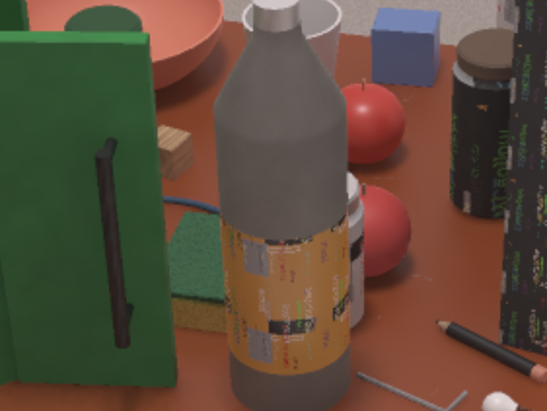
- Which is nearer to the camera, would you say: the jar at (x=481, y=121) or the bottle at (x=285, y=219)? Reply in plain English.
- I'd say the bottle.
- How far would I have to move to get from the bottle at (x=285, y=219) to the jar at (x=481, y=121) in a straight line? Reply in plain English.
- I'd say 30 centimeters.
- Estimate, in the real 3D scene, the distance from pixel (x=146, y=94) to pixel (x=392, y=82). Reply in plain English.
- Roughly 53 centimeters in a straight line.
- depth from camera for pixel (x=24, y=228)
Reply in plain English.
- Its depth is about 128 centimeters.
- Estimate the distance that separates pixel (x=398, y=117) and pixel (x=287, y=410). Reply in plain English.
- Roughly 35 centimeters in a straight line.
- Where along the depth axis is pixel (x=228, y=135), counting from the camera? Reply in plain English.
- Approximately 121 centimeters.
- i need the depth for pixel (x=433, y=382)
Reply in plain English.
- I'd say 135 centimeters.
